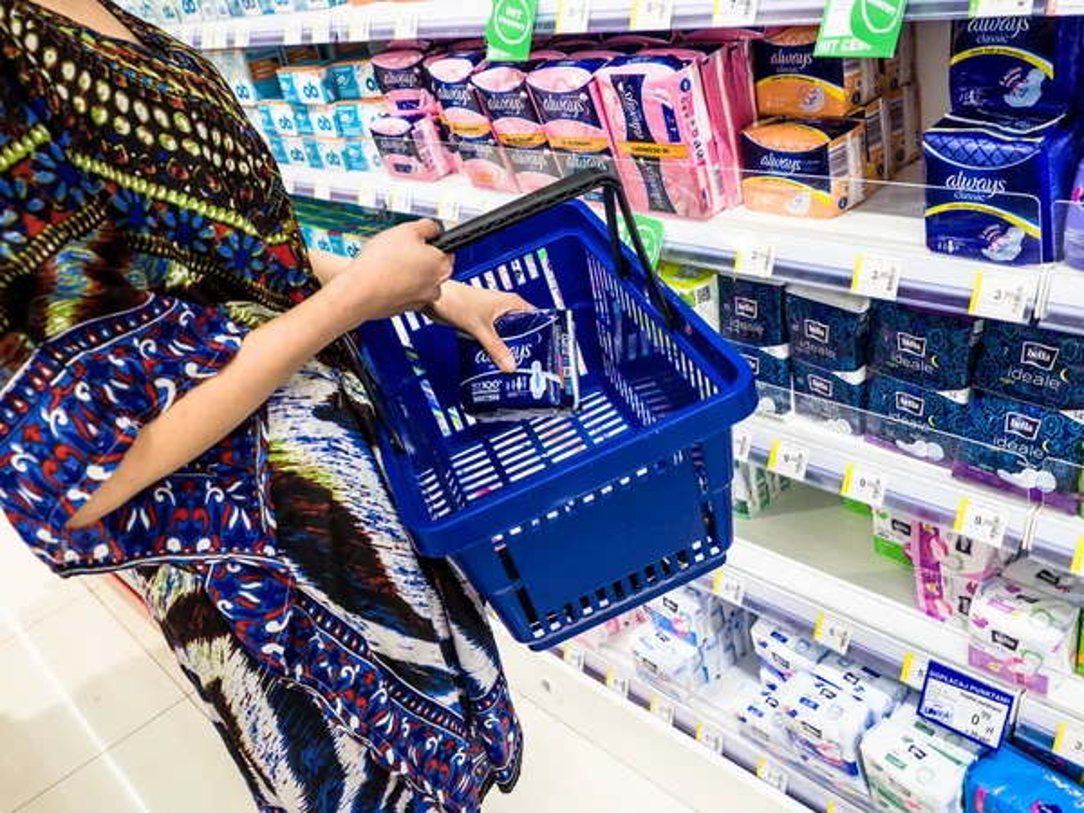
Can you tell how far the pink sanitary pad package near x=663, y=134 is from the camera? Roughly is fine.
61 in.
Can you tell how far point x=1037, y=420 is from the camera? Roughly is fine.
54 in.
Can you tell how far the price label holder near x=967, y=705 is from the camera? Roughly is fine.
59 in.
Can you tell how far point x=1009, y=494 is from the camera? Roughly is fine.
55 in.
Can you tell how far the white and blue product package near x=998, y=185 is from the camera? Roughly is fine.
51 in.
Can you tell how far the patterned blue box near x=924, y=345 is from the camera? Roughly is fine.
57 in.
